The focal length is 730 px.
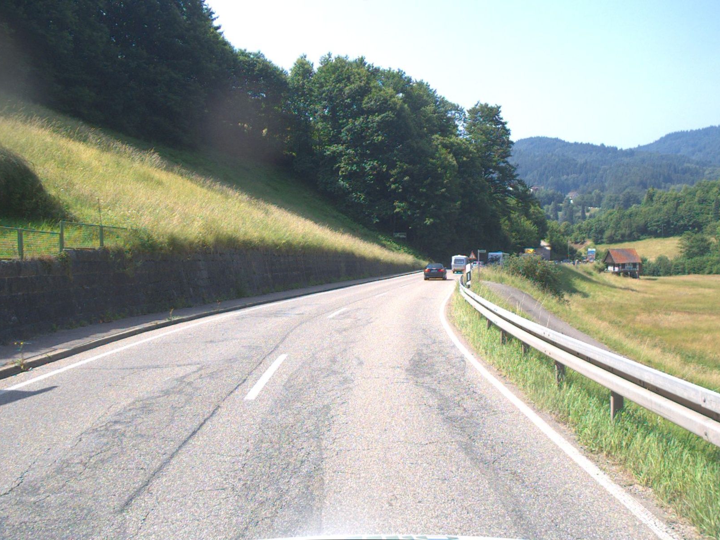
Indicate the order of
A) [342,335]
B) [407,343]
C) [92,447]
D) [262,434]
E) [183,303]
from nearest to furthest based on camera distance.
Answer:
[92,447], [262,434], [407,343], [342,335], [183,303]

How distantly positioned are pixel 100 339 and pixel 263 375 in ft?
19.0

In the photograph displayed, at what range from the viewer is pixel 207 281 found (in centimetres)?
2640

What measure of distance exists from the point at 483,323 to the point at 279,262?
23261 mm

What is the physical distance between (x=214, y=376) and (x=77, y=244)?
364 inches

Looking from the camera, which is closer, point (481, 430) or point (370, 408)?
point (481, 430)

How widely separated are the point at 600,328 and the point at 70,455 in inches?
1573

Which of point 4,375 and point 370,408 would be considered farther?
point 4,375

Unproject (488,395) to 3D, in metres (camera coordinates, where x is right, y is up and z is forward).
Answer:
(1.50, -1.40, 8.46)

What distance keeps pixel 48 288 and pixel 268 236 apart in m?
21.3

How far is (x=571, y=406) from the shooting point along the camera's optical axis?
744 centimetres

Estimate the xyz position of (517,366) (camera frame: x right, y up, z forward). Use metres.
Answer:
(2.14, -1.25, 9.86)

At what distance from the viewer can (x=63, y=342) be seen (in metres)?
13.8

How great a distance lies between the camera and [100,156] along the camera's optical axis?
119ft

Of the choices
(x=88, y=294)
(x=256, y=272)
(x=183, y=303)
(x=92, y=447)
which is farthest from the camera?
(x=256, y=272)

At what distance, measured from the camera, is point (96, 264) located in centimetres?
1829

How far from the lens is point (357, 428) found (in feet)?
22.4

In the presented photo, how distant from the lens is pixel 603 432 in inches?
249

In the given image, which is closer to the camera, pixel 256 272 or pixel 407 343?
pixel 407 343

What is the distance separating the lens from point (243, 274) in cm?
2952

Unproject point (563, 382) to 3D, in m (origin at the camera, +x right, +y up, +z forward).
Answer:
(2.28, -1.20, 8.13)

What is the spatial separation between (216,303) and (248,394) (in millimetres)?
17780

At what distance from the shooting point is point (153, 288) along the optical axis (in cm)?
2163
